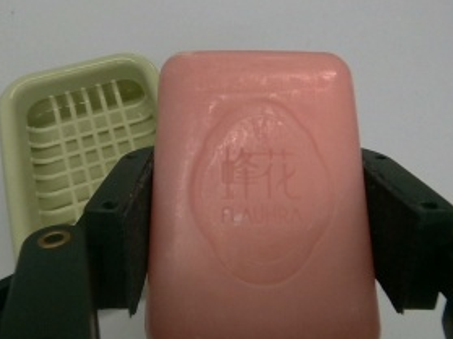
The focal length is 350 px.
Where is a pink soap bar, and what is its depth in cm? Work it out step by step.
Position in the image: (260, 274)
Edge pixels: (153, 199), (364, 199)
Apparent size = 364 - 153 = 211 px
True size: about 4.9 cm
Distance from the camera = focal length * true size / apparent size = 350 * 4.9 / 211 = 8.1 cm
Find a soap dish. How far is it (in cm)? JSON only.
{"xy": [78, 107], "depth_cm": 20.0}
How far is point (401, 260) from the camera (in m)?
0.073
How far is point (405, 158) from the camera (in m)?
0.215
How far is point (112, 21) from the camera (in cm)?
25.2
